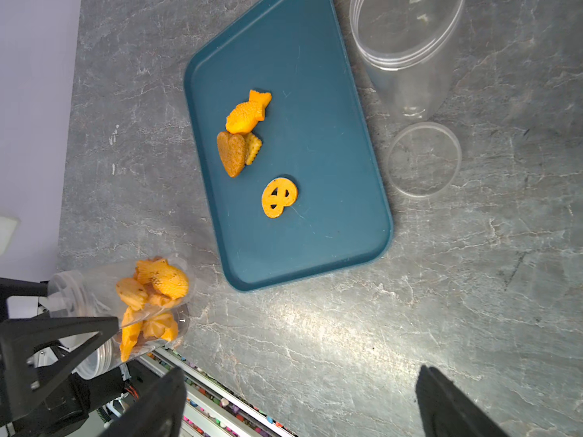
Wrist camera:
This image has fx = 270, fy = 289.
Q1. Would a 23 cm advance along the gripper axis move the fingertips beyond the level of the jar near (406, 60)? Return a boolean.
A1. true

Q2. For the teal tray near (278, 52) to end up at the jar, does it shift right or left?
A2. right

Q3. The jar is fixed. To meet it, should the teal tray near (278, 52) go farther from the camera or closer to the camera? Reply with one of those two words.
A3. closer

